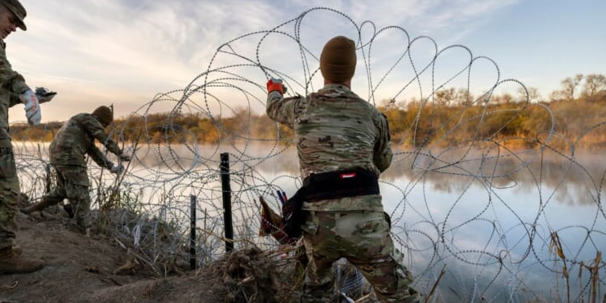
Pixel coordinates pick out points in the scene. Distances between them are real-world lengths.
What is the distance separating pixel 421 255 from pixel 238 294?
9.75 feet

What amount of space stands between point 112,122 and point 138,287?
154 inches

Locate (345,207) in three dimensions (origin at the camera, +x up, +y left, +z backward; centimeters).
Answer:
(-33, -25, -200)

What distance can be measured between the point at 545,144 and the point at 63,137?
5.57m

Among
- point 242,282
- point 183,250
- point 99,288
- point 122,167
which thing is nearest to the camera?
point 242,282

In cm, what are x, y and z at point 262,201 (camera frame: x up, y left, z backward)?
(-36, 30, -247)

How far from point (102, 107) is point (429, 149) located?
4760 millimetres

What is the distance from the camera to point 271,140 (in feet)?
9.93

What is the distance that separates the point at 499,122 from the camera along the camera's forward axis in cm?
810

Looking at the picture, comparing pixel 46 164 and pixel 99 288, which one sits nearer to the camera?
pixel 99 288

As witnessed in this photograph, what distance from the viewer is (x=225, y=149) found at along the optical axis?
3713 mm

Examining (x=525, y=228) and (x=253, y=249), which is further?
(x=525, y=228)

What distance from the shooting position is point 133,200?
527 cm

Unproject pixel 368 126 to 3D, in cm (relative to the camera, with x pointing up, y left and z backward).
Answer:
(16, -43, -220)

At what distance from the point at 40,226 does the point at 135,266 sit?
1.98 metres

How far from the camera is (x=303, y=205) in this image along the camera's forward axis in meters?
2.13

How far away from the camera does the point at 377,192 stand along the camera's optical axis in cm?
211

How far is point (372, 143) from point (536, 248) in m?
2.98

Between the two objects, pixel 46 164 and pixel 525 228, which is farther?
pixel 46 164

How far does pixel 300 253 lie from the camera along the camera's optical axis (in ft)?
7.79

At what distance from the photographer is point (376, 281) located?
2.02m

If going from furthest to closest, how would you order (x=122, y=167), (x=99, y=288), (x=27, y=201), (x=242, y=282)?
(x=27, y=201), (x=122, y=167), (x=99, y=288), (x=242, y=282)

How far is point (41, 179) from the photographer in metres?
5.88
